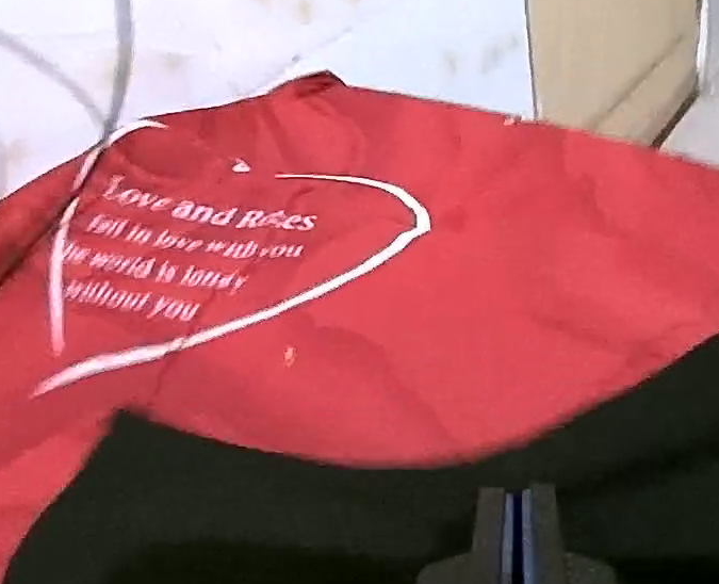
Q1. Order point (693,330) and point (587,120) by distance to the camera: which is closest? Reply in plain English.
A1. Point (693,330), I think.

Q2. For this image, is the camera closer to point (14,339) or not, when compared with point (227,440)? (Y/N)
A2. N.

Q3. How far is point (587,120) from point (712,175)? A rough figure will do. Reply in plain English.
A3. roughly 0.76m

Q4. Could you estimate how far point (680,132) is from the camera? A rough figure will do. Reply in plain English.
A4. Close to 1.34m.

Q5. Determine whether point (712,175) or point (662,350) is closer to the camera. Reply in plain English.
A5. Point (662,350).

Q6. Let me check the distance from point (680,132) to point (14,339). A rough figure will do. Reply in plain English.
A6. Looks like 1.42m.

